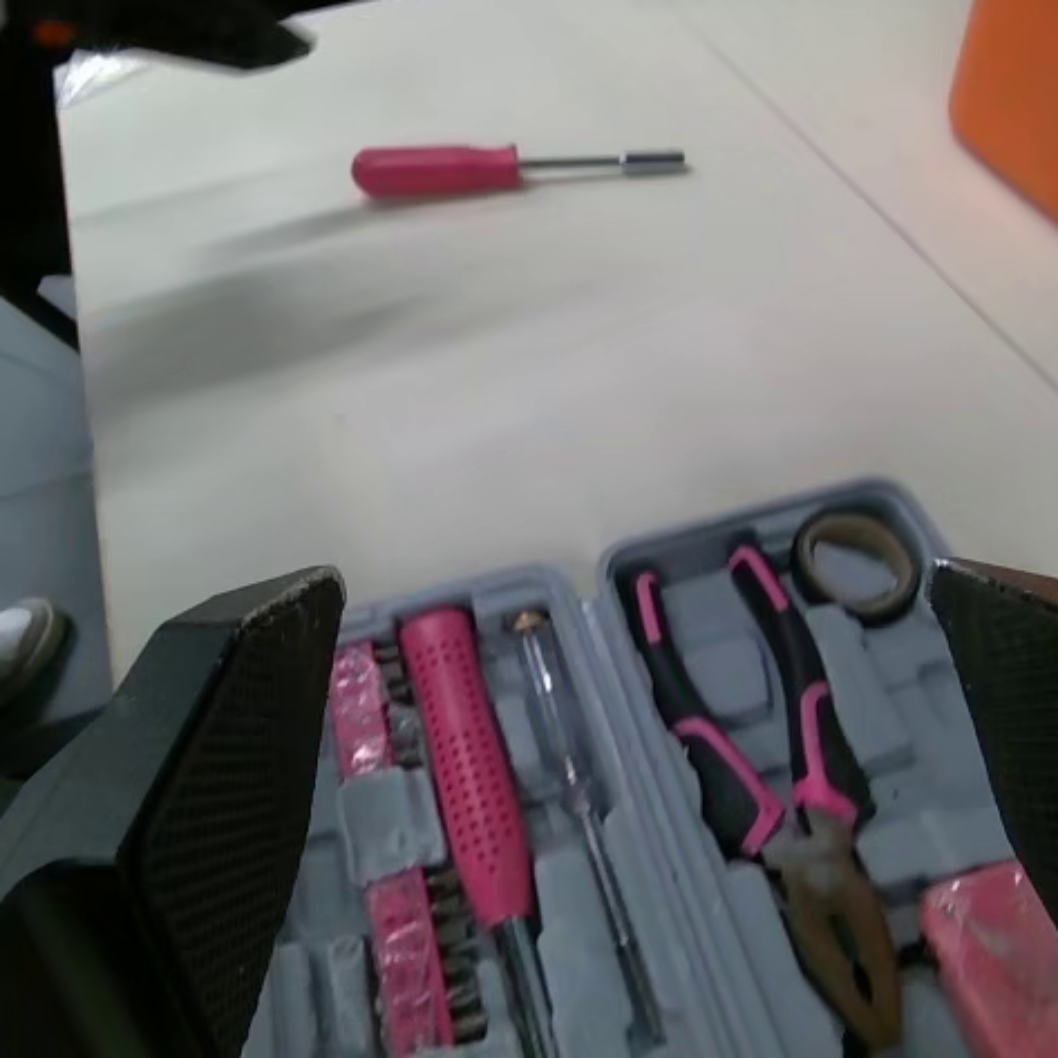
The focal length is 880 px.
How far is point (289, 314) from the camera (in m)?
0.410
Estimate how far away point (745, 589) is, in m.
0.302
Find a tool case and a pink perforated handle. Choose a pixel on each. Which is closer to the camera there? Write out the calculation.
Tool case: at (730, 985), depth ≈ 22.9 cm
Pink perforated handle: at (482, 813), depth ≈ 25.5 cm
Comparison: 22.9 < 25.5
Closer to the camera: tool case
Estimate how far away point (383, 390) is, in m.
0.380
